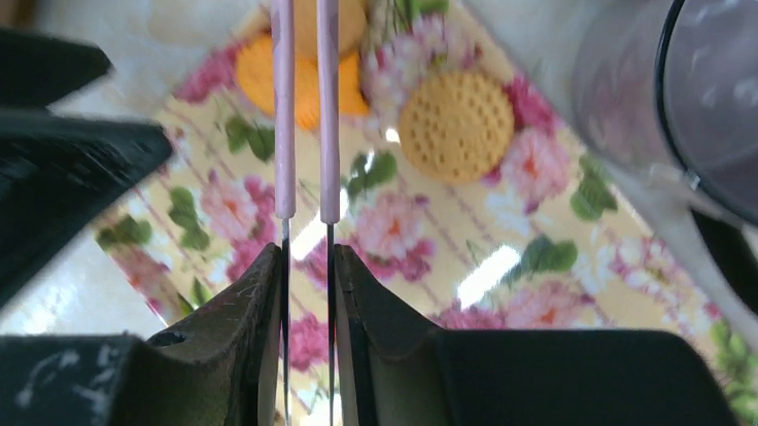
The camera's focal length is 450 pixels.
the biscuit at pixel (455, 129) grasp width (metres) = 0.048
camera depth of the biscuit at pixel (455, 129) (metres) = 0.188
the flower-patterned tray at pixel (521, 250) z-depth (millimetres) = 200
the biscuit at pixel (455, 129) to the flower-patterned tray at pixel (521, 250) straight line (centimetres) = 6.4
